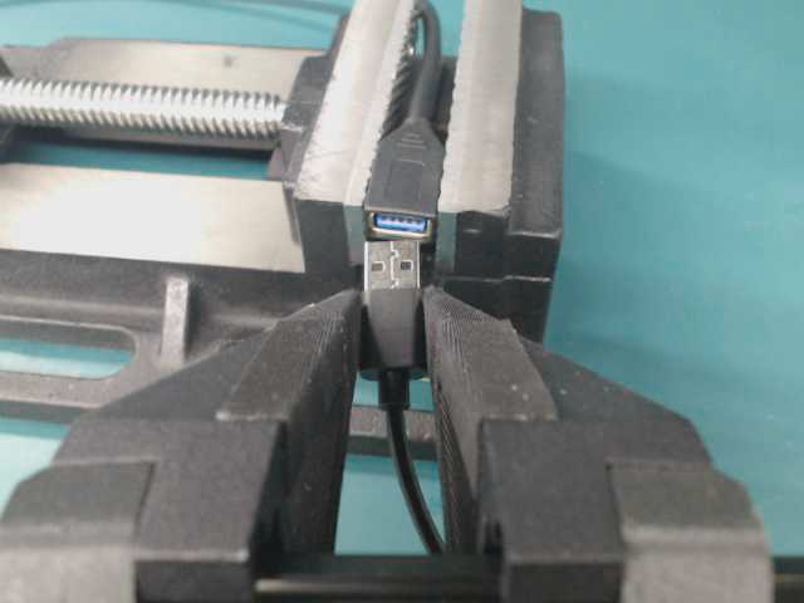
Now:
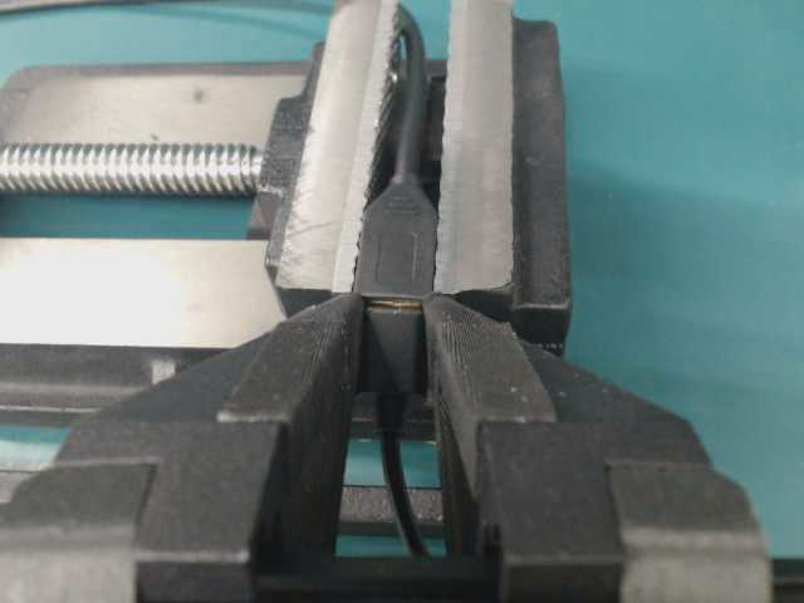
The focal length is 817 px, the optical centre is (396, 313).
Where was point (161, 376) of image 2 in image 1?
[174, 293]
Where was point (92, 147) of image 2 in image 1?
[129, 87]
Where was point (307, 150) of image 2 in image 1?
[328, 93]
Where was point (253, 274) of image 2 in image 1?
[269, 209]
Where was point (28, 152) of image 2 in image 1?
[69, 88]
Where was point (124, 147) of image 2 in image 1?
[159, 89]
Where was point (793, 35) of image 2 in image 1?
[778, 63]
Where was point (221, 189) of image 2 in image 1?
[245, 132]
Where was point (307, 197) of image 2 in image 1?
[326, 130]
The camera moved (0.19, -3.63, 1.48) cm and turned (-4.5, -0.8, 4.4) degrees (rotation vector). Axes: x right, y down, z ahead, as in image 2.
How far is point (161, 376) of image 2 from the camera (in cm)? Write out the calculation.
In image 1: (174, 293)
Lens distortion: small
Corrected for the turn = (174, 293) rotated by (4.5, 0.8, -4.4) degrees = (182, 246)
Parallax in y = 246 - 376 = -130 px
Pixels from centre = 246 - 313 = -67 px
Depth = (focal length × move down - pixels from centre × move ahead) / parallax = (817 × (-3.63) - (-67) × 1.48) / (-130) = (-2965.71 - (-99.16)) / (-130) = -2866.55 / (-130) = 22.1 cm
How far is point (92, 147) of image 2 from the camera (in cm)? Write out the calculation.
In image 1: (129, 87)
Lens distortion: small
Corrected for the turn = (129, 87) rotated by (4.5, 0.8, -4.4) degrees = (116, 39)
Parallax in y = 39 - 147 = -108 px
Pixels from centre = 39 - 313 = -274 px
Depth = (focal length × move down - pixels from centre × move ahead) / parallax = (817 × (-3.63) - (-274) × 1.48) / (-108) = (-2965.71 - (-405.52)) / (-108) = -2560.19 / (-108) = 23.7 cm
